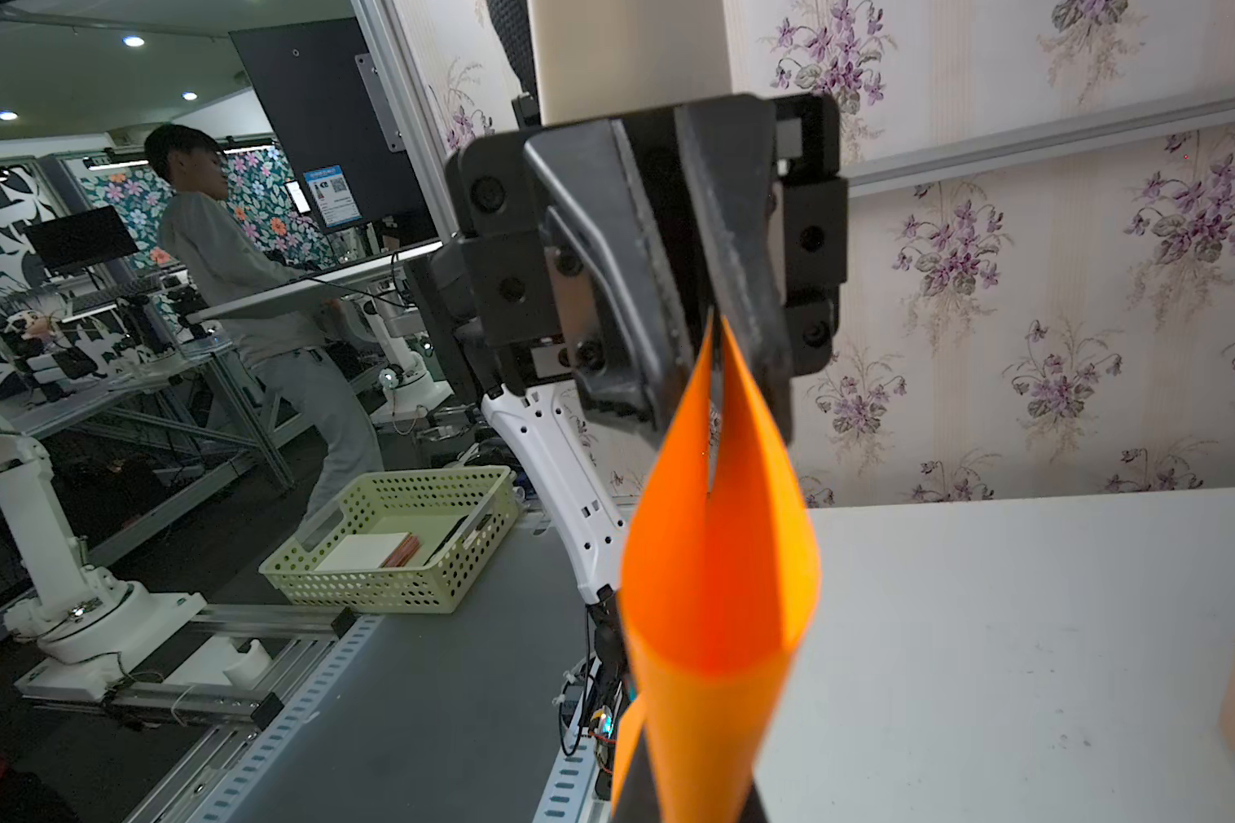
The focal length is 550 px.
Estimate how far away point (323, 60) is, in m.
0.700
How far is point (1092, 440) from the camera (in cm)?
68.6
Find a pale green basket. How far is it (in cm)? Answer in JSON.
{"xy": [440, 513], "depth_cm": 89.6}
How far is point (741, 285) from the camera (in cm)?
9.7
